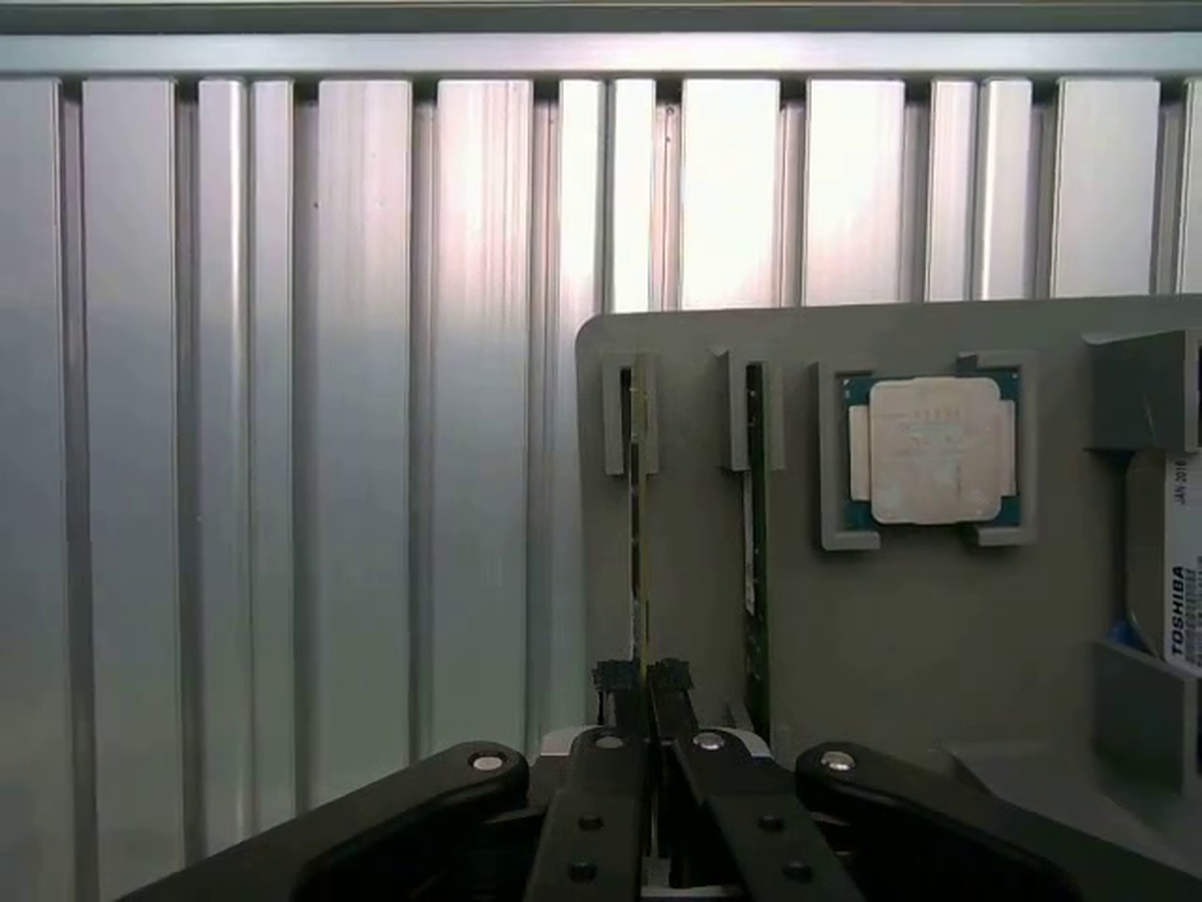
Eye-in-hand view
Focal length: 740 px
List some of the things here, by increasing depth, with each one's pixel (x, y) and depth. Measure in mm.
CPU processor chip: [941, 450], 216 mm
gray plastic holder tray: [915, 643], 231 mm

